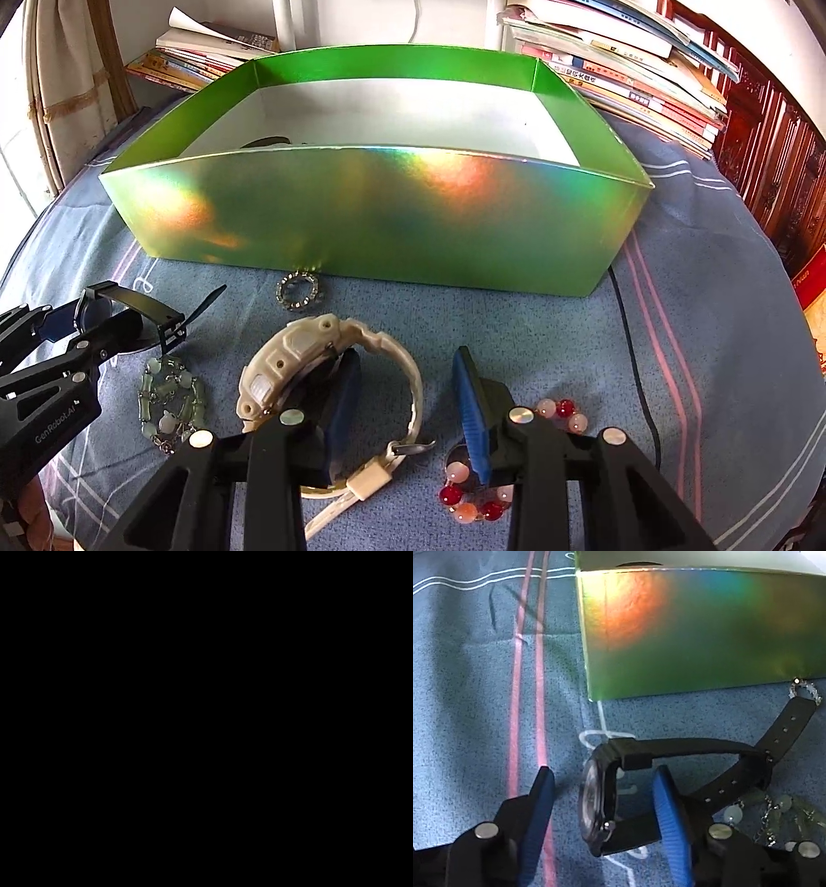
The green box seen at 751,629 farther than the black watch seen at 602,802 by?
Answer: 24 mm
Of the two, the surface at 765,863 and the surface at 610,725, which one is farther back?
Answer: The surface at 610,725
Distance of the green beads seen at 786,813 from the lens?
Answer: 120 mm
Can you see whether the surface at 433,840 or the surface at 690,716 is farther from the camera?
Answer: The surface at 690,716
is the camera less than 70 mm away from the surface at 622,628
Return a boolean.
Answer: False
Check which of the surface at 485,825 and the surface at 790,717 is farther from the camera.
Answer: The surface at 790,717
